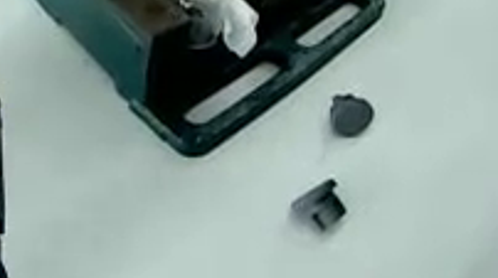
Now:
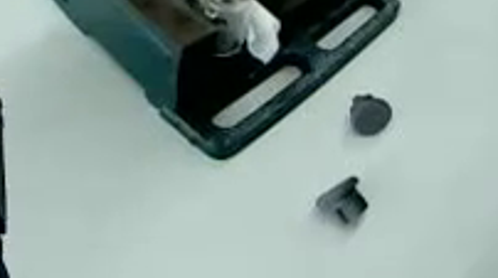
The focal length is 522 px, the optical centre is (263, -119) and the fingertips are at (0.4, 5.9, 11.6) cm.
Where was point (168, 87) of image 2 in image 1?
[138, 79]
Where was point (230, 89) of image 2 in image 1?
[204, 84]
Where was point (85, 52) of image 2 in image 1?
[56, 41]
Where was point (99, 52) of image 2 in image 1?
[70, 41]
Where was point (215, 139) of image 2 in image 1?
[187, 135]
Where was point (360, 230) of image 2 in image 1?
[339, 235]
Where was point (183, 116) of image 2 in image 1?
[153, 110]
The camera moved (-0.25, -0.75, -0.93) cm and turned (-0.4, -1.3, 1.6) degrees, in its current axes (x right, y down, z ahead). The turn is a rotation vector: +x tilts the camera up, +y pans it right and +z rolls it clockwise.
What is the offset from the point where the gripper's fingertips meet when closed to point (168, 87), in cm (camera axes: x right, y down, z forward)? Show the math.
In image 1: (138, 79)
Lens distortion: noticeable, but triangulation still works here
With the camera's turn undone = (138, 79) rotated by (0.4, 1.3, -1.6) degrees = (156, 77)
Shift in x = 156 - 168 = -12 px
Pixels from centre = 156 - 263 = -107 px
Depth = (focal length * move right - pixels from centre * move ahead) / shift = (522 * (-0.25) - (-107) * (-0.93)) / (-12) = (-130.5 - 99.51) / (-12) = -230.01 / (-12) = 19.2 cm
Right of the camera ≈ -3.7 cm
Down from the camera ≈ 8.2 cm
From the fingertips = (right, down, depth) - fingertips = (-3.7, 8.2, 19.2) - (0.4, 5.9, 11.6) = (-4.1, 2.3, 7.6) cm
Between the fingers? no
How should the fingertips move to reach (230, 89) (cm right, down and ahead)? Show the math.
In image 1: (204, 84)
Lens distortion: too large to triangulate
Estimated depth ≈ 21.6 cm
Right of the camera ≈ -1.4 cm
Down from the camera ≈ 9.2 cm
From the fingertips = (right, down, depth) - fingertips = (-1.4, 9.2, 21.6) - (0.4, 5.9, 11.6) = (-1.8, 3.3, 10.0) cm
Between the fingers? no
